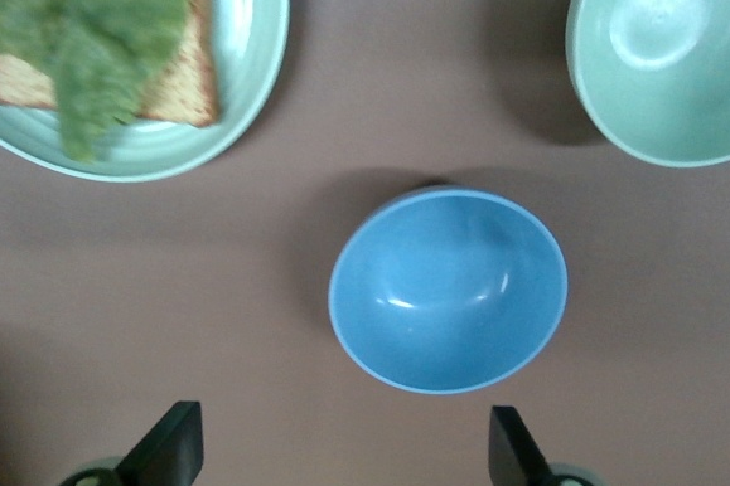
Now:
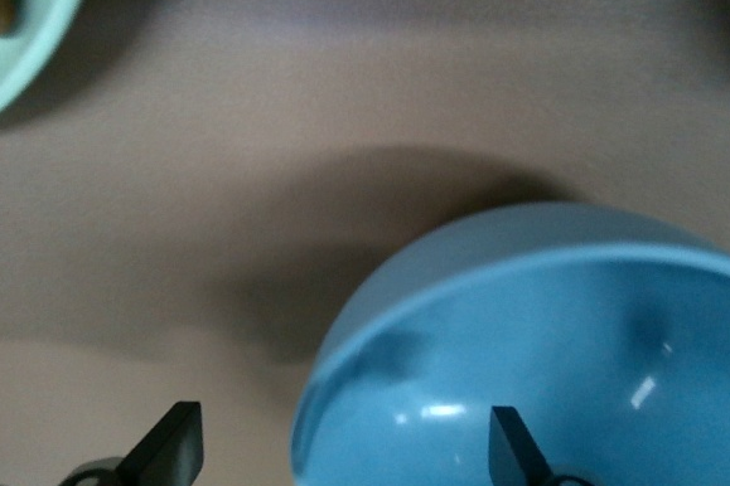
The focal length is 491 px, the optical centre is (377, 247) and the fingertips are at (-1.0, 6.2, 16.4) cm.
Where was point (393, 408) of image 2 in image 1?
[375, 294]
